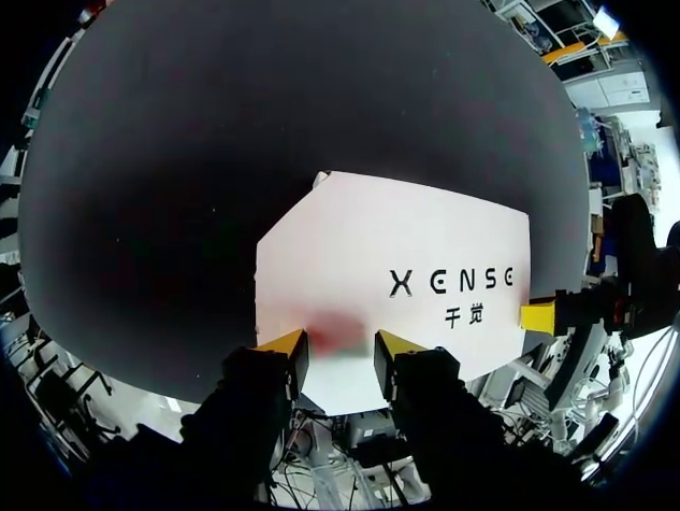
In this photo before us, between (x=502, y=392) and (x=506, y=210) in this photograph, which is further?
(x=502, y=392)

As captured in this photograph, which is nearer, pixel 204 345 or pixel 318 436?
pixel 204 345

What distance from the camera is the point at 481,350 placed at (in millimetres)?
157

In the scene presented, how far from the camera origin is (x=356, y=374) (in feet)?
0.373

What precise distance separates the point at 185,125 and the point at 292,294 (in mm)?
154

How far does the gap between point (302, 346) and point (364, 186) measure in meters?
0.091

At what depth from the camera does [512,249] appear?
0.162 metres

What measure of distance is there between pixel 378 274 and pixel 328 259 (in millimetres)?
28

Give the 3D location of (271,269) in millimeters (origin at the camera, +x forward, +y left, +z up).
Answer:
(106, 33, -7)

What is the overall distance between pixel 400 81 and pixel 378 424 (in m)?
1.097

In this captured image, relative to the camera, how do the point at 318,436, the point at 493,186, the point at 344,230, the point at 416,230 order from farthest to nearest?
the point at 318,436 > the point at 493,186 > the point at 416,230 > the point at 344,230

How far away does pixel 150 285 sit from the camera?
134mm

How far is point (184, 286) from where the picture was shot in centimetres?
14.2

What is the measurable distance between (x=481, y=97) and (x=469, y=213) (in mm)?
171

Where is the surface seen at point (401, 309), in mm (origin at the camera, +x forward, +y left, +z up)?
(120, -34, -30)

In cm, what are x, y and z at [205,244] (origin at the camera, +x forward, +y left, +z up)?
(14.3, 9.6, 0.7)

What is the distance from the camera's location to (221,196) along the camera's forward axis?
0.462 ft

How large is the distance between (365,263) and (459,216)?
82mm

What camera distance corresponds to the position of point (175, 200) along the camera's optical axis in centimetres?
13.2

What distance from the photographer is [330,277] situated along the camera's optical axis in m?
0.111

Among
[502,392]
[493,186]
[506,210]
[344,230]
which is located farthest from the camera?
[502,392]

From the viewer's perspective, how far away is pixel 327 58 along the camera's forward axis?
13.9 centimetres

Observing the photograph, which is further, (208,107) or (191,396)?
(191,396)
